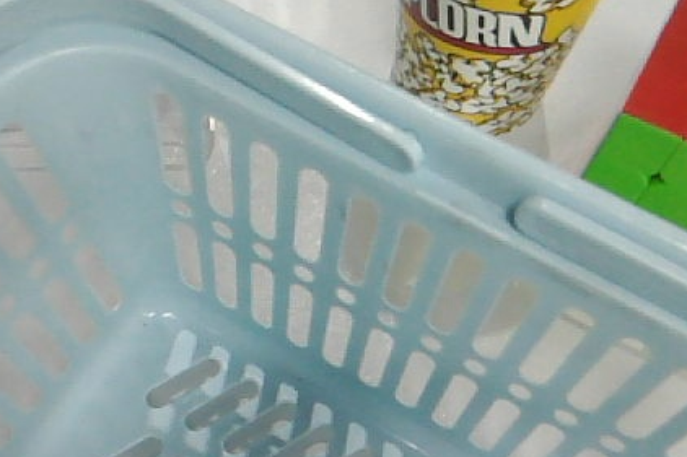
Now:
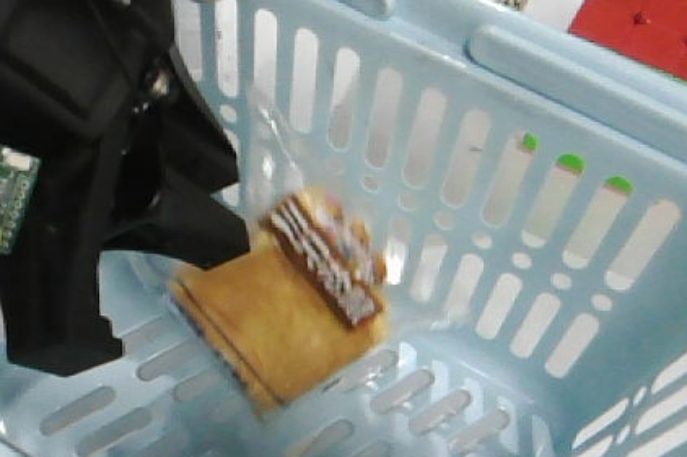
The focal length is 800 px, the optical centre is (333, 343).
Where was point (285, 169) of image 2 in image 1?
[289, 288]
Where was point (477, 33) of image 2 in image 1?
[525, 207]
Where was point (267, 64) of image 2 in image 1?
[266, 194]
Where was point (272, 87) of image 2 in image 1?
[272, 216]
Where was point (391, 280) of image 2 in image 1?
[408, 404]
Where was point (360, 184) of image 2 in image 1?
[376, 316]
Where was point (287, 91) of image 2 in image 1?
[290, 221]
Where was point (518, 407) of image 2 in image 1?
out of view
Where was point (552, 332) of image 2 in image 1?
out of view
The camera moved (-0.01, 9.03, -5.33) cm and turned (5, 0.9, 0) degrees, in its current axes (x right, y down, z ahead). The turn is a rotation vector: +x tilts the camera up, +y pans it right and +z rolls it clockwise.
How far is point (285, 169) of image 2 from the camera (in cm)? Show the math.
Match in image 1: (289, 288)
Lens distortion: small
Corrected for the turn = (289, 288) rotated by (-5, -0.9, 0) degrees = (276, 358)
Disparity in y = 358 − 169 = 189 px
Pixels from centre = 358 − 343 = 15 px
Depth = (focal length × move down − pixels from centre × move ahead) / disparity = (800 × 9.03 − 15 × (-5.33)) / 189 = (7224 − (-79.95)) / 189 = 7303.95 / 189 = 38.6 cm
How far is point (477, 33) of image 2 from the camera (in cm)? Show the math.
Match in image 1: (525, 207)
Lens distortion: small
Corrected for the turn = (525, 207) rotated by (-5, -0.9, 0) degrees = (510, 278)
Disparity in y = 278 − 33 = 245 px
Pixels from centre = 278 − 343 = -65 px
Depth = (focal length × move down − pixels from centre × move ahead) / disparity = (800 × 9.03 − (-65) × (-5.33)) / 245 = (7224 − 346.45) / 245 = 6877.55 / 245 = 28.1 cm
